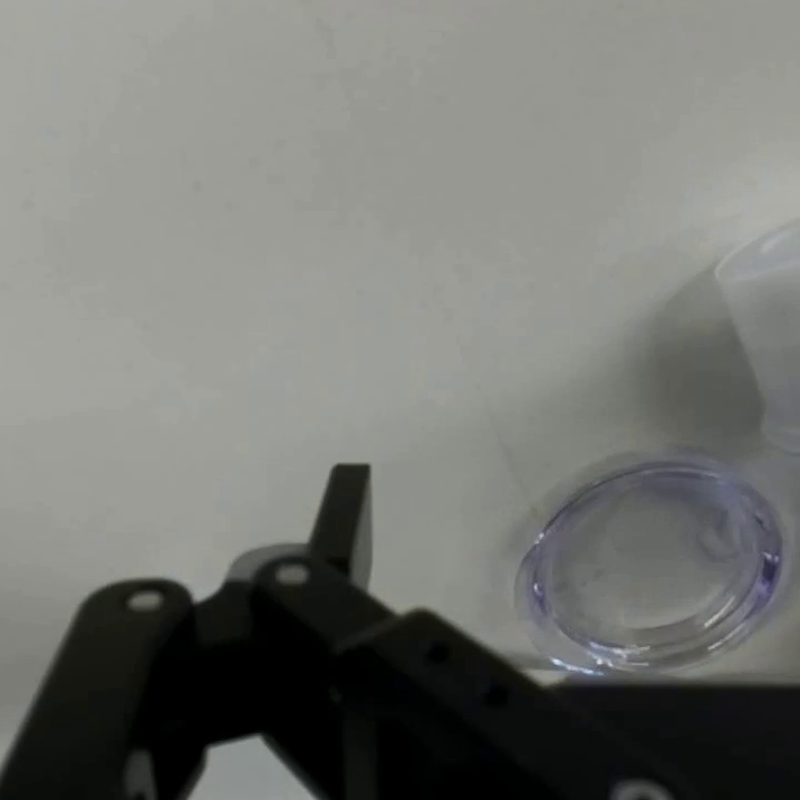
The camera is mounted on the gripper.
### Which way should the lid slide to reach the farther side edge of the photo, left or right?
Left.

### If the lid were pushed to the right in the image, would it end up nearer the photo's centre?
No.

